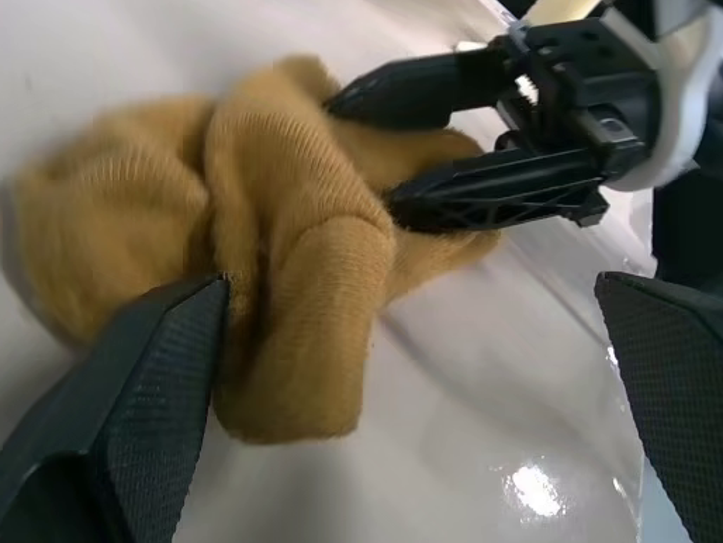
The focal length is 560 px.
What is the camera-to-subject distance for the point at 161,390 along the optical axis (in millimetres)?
70

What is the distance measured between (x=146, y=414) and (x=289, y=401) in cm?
2.5

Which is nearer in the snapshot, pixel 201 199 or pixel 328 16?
pixel 201 199

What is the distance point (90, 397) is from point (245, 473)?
45 mm

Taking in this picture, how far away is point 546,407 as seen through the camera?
0.561 ft

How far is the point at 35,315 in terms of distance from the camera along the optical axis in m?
0.097

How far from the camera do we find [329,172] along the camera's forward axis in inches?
4.35

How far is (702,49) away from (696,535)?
14.6cm

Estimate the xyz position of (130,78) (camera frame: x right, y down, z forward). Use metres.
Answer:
(-0.066, -0.055, 0.156)

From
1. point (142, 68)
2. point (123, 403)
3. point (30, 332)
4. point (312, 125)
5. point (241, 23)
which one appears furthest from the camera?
point (241, 23)

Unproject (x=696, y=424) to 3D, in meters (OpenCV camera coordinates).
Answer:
(0.044, 0.020, 0.072)

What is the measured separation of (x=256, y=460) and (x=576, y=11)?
0.427 metres

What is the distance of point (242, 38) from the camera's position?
0.212 m

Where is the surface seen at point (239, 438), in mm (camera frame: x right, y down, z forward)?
(-21, 30, 100)

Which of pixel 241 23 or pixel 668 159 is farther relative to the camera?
pixel 241 23

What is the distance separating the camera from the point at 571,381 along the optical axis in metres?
0.188

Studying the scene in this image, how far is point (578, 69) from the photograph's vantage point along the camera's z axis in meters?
0.175

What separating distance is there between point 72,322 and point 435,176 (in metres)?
0.105

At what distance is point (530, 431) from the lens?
16.0 cm

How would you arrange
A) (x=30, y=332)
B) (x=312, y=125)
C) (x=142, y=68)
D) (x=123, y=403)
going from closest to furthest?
(x=123, y=403), (x=30, y=332), (x=312, y=125), (x=142, y=68)

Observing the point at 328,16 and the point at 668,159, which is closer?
the point at 668,159

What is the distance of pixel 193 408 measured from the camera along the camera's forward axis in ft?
0.272

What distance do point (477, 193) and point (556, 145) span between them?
0.131ft
